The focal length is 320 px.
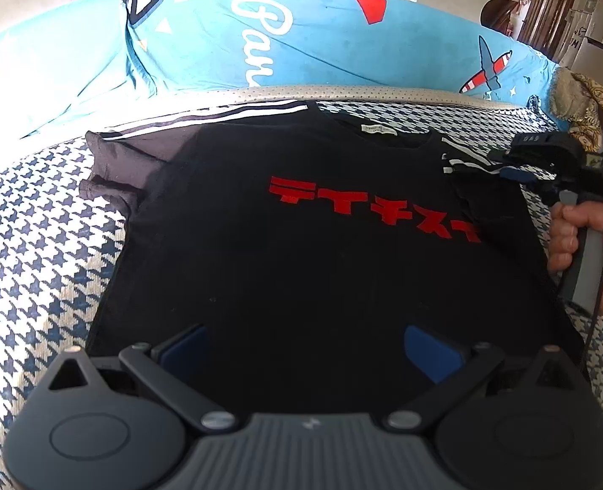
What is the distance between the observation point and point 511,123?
49.9 centimetres

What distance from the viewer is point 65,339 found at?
0.17m

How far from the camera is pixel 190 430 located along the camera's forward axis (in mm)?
58

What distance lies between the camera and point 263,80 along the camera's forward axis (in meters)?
0.39

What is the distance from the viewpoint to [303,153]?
30.1 cm

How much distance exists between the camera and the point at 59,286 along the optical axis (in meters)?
0.19

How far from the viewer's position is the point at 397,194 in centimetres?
29.2

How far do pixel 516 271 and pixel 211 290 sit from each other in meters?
0.27

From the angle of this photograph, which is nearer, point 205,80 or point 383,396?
point 383,396

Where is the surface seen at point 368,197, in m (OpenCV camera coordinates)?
(0.061, -0.044, 0.284)

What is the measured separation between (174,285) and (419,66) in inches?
19.87

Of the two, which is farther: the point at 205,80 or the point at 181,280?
the point at 205,80

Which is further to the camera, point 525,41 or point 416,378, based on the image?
point 525,41

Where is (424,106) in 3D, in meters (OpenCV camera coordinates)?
(0.203, -0.232, 0.459)

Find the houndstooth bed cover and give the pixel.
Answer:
[29, 266]

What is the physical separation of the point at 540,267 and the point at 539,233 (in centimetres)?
7.8

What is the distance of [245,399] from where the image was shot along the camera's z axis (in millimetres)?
164

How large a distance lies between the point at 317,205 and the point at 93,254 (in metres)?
0.19
